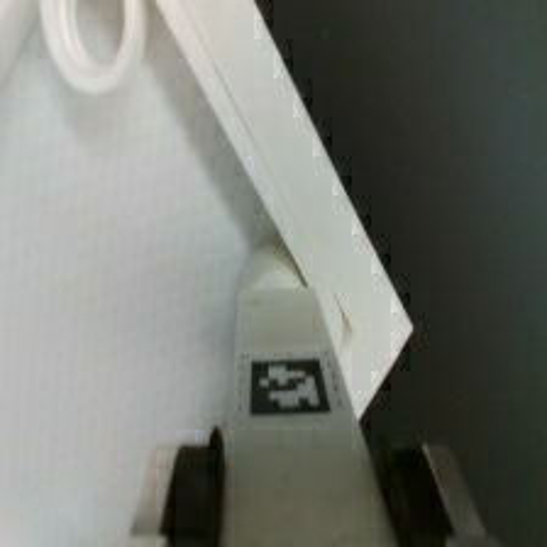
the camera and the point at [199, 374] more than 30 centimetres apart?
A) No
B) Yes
A) No
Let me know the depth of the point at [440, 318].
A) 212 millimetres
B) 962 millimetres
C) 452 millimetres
A) 212 millimetres
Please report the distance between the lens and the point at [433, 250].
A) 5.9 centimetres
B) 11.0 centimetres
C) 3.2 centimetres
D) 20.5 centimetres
D) 20.5 centimetres
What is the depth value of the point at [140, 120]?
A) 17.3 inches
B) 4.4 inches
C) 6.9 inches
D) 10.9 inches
C) 6.9 inches
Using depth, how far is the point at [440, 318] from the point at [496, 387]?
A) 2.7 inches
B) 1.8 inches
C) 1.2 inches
B) 1.8 inches
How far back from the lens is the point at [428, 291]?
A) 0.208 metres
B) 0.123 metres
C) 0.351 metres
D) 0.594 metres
A) 0.208 metres
